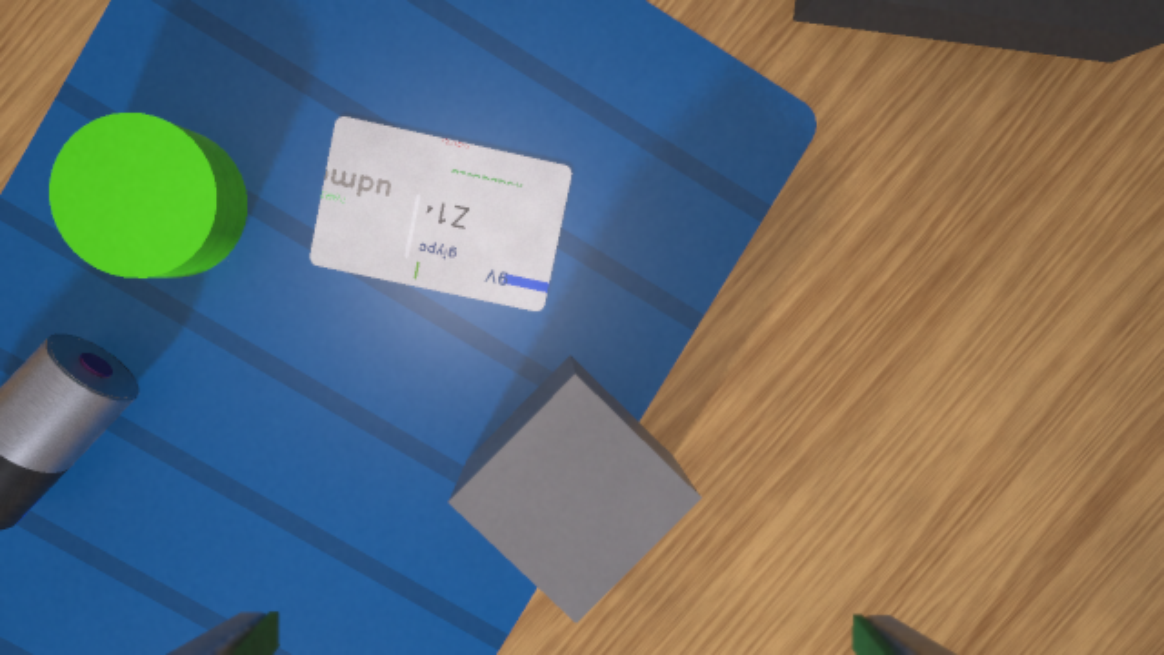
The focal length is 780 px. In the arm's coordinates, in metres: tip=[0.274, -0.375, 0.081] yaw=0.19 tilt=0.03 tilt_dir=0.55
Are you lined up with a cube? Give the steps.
Cube: at (573, 490)
Going straight down, the gripper lands at: (560, 486)
Error right in the image ≈ 0.004 m
Error up in the image ≈ -0.001 m
Image right, in the arm's axes = (cos(yaw), sin(yaw)) = (cos(0.19), sin(0.19)) = (0.982, 0.189)
Image up, in the arm's axes = (-sin(yaw), cos(yaw)) = (-0.189, 0.982)
Move = error right · image right + error up · image up = 0.004 · (0.982, 0.189) + (-0.001) · (-0.189, 0.982) = (0.004, 0.000) m
Target = tip + move = (0.274, -0.375) + (0.004, 0.000) = (0.278, -0.375) m
Distance to move = √(0.004² + 0.000²) = 0.004 m
Lined up (within 0.02 m)? 0.004 < 0.02, so yes
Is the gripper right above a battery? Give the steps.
Battery: at (55, 417)
Going straight down, the gripper lands at: (560, 486)
Error right in the image ≈ -0.162 m
Error up in the image ≈ 0.016 m
Image right, in the arm's axes = (cos(yaw), sin(yaw)) = (cos(0.19), sin(0.19)) = (0.982, 0.189)
Image up, in the arm's axes = (-sin(yaw), cos(yaw)) = (-0.189, 0.982)
Move = error right · image right + error up · image up = -0.162 · (0.982, 0.189) + 0.016 · (-0.189, 0.982) = (-0.162, -0.015) m
Target = tip + move = (0.274, -0.375) + (-0.162, -0.015) = (0.112, -0.390) m
Distance to move = √((-0.162)² + (-0.015)²) = 0.163 m
Lined up (within 0.02 m)? 0.163 ≥ 0.02, so no
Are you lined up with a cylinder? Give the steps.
Cylinder: at (146, 197)
Going straight down, the gripper lands at: (560, 486)
Error right in the image ≈ -0.135 m
Error up in the image ≈ 0.087 m
Image right, in the arm's axes = (cos(yaw), sin(yaw)) = (cos(0.19), sin(0.19)) = (0.982, 0.189)
Image up, in the arm's axes = (-sin(yaw), cos(yaw)) = (-0.189, 0.982)
Move = error right · image right + error up · image up = -0.135 · (0.982, 0.189) + 0.087 · (-0.189, 0.982) = (-0.149, 0.060) m
Target = tip + move = (0.274, -0.375) + (-0.149, 0.060) = (0.125, -0.315) m
Distance to move = √((-0.149)² + 0.060²) = 0.161 m
Lined up (within 0.02 m)? 0.161 ≥ 0.02, so no
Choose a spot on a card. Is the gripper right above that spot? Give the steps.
Card: at (439, 213)
Going straight down, the gripper lands at: (560, 486)
Error right in the image ≈ -0.044 m
Error up in the image ≈ 0.086 m
Image right, in the arm's axes = (cos(yaw), sin(yaw)) = (cos(0.19), sin(0.19)) = (0.982, 0.189)
Image up, in the arm's axes = (-sin(yaw), cos(yaw)) = (-0.189, 0.982)
Move = error right · image right + error up · image up = -0.044 · (0.982, 0.189) + 0.086 · (-0.189, 0.982) = (-0.059, 0.076) m
Target = tip + move = (0.274, -0.375) + (-0.059, 0.076) = (0.215, -0.299) m
Distance to move = √((-0.059)² + 0.076²) = 0.096 m
Lined up (within 0.02 m)? 0.096 ≥ 0.02, so no
